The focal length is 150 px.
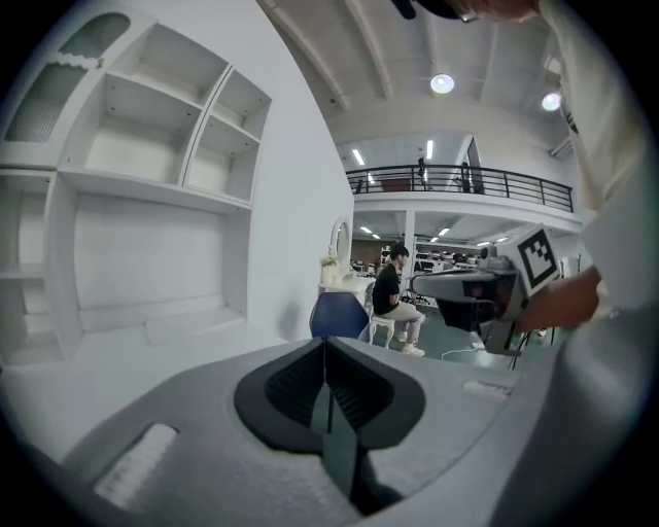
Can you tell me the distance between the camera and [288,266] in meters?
1.23

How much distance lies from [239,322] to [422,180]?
5118 millimetres

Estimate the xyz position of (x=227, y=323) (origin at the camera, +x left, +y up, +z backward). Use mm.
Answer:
(424, -271, -572)

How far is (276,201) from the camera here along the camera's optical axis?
102.0 cm

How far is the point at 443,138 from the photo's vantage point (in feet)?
10.99

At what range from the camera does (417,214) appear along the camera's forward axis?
3.87m

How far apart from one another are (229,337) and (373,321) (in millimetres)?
1603

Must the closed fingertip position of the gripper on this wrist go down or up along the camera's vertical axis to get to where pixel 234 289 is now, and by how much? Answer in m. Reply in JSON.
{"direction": "down", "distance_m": 0.091}

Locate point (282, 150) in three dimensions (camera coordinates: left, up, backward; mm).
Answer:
(324, 814, -992)

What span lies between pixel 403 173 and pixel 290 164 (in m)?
4.10

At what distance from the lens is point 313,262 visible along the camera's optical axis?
5.136ft

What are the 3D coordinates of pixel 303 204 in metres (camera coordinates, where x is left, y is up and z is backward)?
(0.202, 0.489, -1.301)

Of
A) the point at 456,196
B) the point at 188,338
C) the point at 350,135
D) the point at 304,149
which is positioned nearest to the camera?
the point at 188,338

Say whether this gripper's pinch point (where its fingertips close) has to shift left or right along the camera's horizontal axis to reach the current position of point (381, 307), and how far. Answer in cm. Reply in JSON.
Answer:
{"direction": "right", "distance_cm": 62.6}

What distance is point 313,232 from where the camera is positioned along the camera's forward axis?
4.937 feet

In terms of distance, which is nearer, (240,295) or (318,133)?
(240,295)

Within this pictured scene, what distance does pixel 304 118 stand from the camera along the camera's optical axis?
1.14 meters

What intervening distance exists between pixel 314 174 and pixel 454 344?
112.25 inches

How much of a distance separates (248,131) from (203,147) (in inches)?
10.09

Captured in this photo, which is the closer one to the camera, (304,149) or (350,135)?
(304,149)

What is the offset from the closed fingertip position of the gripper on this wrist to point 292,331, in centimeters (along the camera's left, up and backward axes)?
(31.9, -61.4, -124.5)

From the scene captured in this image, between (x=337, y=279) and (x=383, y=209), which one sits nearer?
(x=337, y=279)

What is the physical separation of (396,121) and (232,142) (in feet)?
17.47

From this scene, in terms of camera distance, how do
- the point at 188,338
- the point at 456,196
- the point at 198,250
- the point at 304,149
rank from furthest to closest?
the point at 456,196, the point at 304,149, the point at 198,250, the point at 188,338

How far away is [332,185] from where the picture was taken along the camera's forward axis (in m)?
1.75

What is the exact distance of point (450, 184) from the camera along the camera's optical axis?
130.04 inches

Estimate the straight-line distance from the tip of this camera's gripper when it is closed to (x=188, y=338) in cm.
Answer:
63.4
